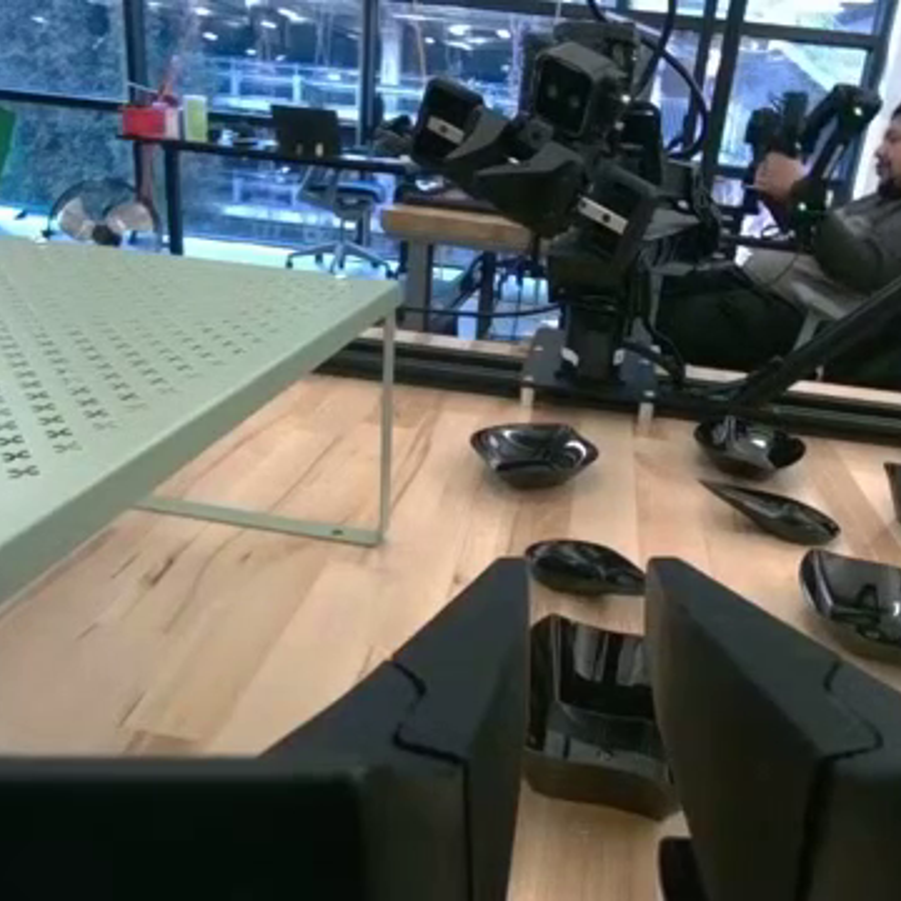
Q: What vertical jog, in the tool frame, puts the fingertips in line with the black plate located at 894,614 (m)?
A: down 0.161
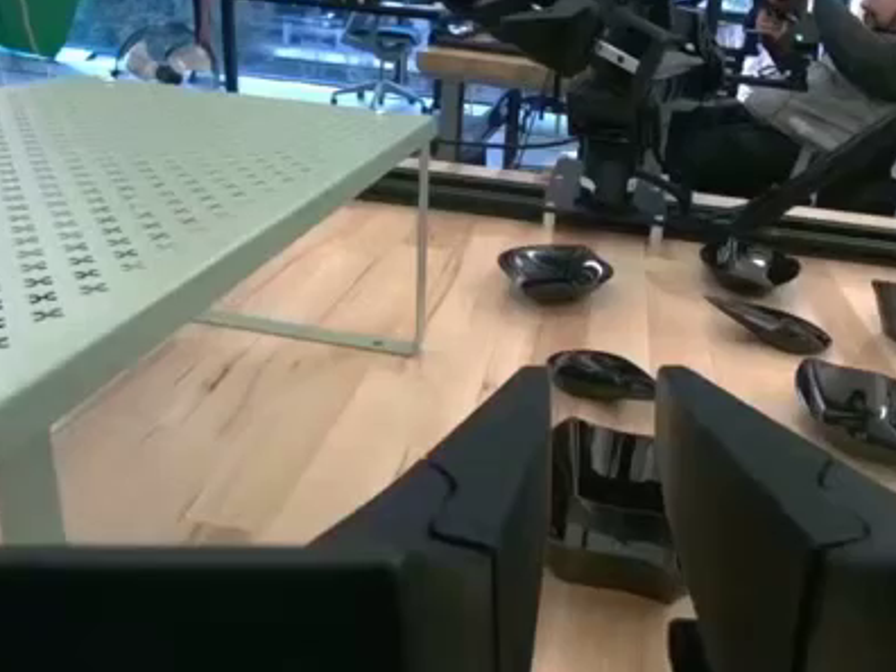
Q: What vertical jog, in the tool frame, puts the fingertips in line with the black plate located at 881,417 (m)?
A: down 0.161
